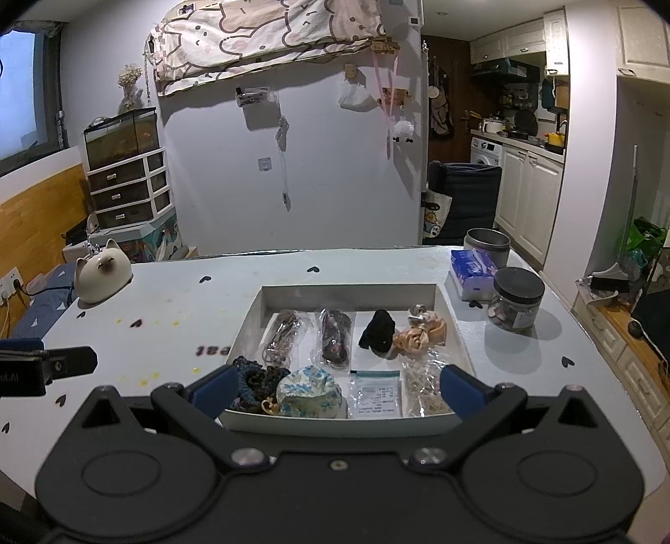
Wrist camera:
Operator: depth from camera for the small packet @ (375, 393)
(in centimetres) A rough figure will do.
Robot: 39 centimetres or so.
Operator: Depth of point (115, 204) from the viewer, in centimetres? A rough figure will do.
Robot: About 104 centimetres from the camera.
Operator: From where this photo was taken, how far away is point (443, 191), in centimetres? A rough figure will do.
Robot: Close to 133 centimetres.
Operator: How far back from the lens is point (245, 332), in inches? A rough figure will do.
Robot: The camera is 18 inches from point (245, 332).
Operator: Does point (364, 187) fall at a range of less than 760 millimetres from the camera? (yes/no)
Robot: No
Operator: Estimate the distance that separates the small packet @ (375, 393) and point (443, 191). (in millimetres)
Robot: Around 1191 millimetres, point to point.
